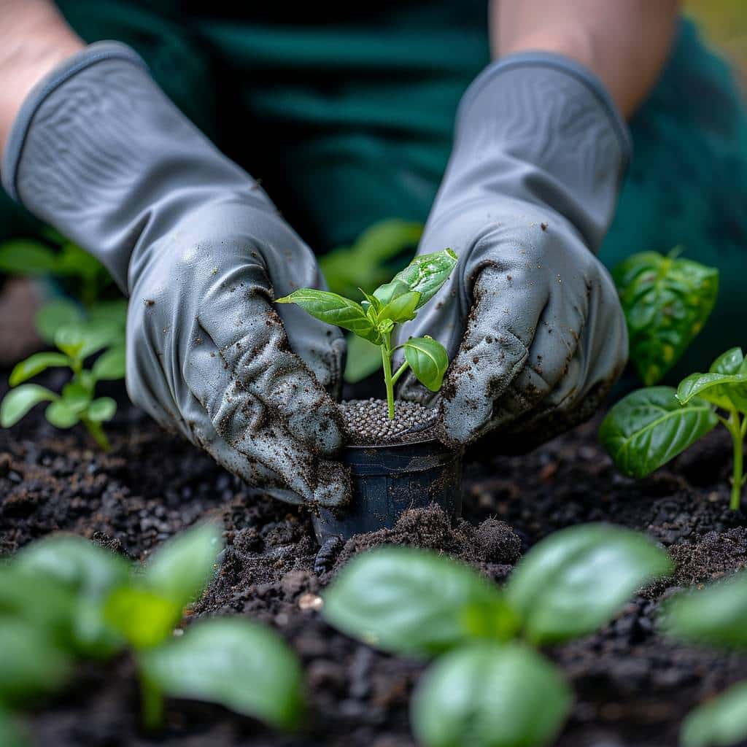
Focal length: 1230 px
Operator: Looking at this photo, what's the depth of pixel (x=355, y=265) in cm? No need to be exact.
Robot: ~95 centimetres
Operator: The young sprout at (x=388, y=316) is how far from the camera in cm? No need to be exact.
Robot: ~63 centimetres
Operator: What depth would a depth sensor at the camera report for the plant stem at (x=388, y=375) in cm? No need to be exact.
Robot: ~66 centimetres
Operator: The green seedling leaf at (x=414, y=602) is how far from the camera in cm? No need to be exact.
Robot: ~46 centimetres
